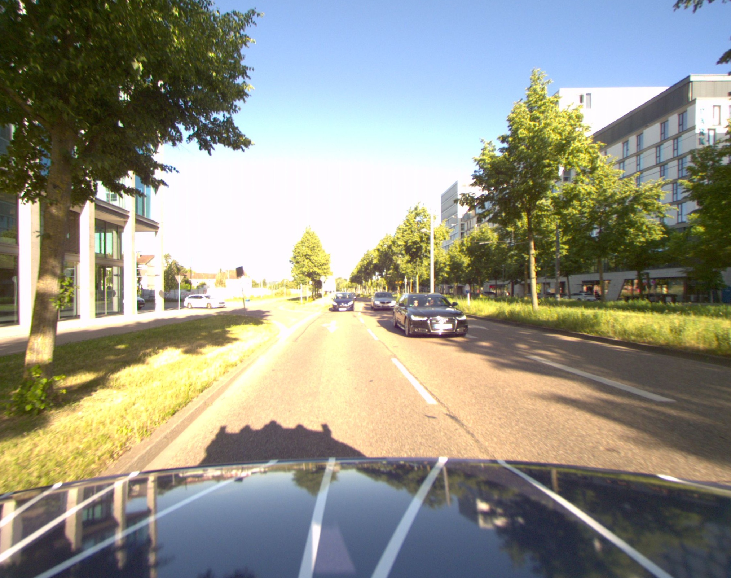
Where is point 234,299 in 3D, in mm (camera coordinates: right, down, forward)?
(-18744, 1473, 44644)

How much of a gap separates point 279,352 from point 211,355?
71.2 inches

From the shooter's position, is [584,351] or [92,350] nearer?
[92,350]

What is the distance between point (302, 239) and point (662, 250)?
35.9 meters

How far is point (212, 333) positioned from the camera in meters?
11.7

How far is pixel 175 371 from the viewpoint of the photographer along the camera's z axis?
6.28 m

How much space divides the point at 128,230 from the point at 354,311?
694 inches

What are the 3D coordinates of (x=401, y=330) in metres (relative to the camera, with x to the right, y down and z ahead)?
(1.21, 1.52, 12.09)

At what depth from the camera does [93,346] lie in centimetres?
912

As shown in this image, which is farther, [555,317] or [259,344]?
[555,317]

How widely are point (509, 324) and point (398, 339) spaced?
5.77 metres

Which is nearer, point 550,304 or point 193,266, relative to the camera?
point 550,304

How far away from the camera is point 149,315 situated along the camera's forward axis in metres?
21.5

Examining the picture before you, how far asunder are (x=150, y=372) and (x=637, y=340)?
38.2 ft

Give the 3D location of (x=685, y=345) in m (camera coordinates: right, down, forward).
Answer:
(6.91, 1.25, 7.96)

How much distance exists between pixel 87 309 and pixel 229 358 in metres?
17.0

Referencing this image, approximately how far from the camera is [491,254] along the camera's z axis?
43.6 m

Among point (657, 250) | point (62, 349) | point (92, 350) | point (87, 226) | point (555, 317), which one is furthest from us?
point (657, 250)

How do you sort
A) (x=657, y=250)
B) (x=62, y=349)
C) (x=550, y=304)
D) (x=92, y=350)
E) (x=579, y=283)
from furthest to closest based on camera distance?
(x=579, y=283), (x=657, y=250), (x=550, y=304), (x=62, y=349), (x=92, y=350)

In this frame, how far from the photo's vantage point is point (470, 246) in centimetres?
4452

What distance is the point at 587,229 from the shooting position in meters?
28.0

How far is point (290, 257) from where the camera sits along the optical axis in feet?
138

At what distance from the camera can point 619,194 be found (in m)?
24.8
